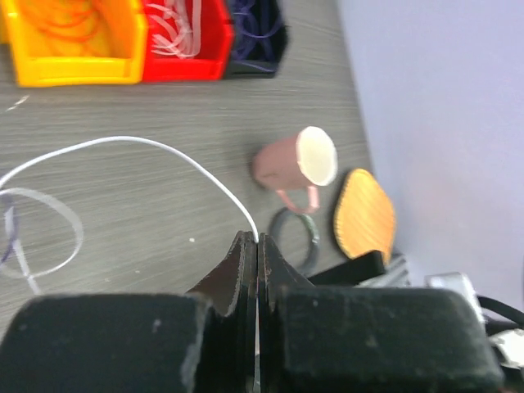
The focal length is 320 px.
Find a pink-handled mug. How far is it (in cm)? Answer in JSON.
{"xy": [299, 161], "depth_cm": 42.1}
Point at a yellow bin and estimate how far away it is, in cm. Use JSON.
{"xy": [68, 42], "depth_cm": 35.3}
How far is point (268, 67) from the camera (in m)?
0.51
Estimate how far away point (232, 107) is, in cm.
50.2
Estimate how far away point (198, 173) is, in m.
0.45
